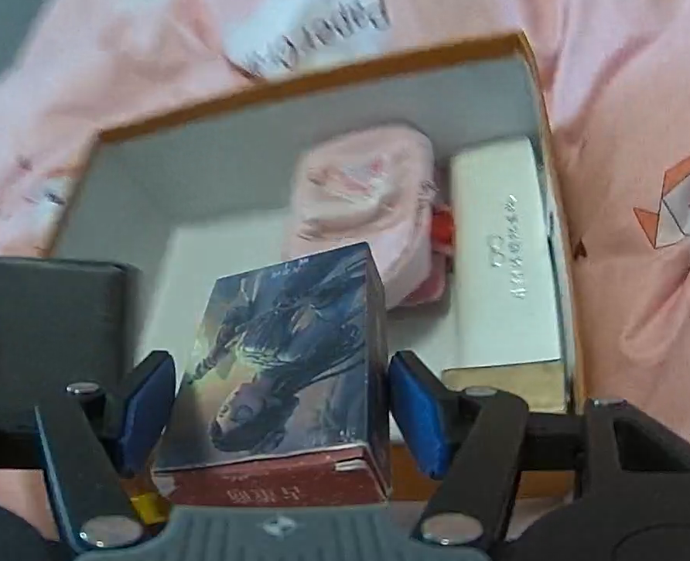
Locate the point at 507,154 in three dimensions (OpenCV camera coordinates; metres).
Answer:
(0.102, -0.076, 0.346)

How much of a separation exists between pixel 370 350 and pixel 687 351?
0.550 ft

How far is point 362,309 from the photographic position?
0.132m

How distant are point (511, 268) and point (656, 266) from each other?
83 mm

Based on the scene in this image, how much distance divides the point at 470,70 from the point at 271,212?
0.621 feet

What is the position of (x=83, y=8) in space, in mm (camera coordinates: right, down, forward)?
(-360, -376, 687)

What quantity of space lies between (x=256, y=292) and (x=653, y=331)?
0.641 ft

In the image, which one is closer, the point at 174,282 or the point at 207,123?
the point at 207,123

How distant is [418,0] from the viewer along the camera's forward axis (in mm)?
385

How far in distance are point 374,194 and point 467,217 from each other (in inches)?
2.36

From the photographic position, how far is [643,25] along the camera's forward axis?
0.973 feet

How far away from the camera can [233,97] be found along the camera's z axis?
0.341 meters

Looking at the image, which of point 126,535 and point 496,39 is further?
point 496,39

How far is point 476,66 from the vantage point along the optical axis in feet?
0.992

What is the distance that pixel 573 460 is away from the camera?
8.6 cm

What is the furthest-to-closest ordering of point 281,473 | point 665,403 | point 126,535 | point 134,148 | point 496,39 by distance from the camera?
point 134,148 > point 496,39 > point 665,403 > point 281,473 > point 126,535

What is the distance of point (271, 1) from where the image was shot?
455mm

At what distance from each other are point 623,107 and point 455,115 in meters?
0.103

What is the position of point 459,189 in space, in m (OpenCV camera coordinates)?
(0.071, -0.055, 0.351)

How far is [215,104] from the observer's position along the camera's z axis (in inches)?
13.67

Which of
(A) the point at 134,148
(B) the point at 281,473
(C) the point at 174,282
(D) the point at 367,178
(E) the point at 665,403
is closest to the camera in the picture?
(B) the point at 281,473

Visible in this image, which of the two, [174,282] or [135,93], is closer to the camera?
[174,282]

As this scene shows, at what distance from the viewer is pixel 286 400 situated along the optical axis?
11.9 centimetres
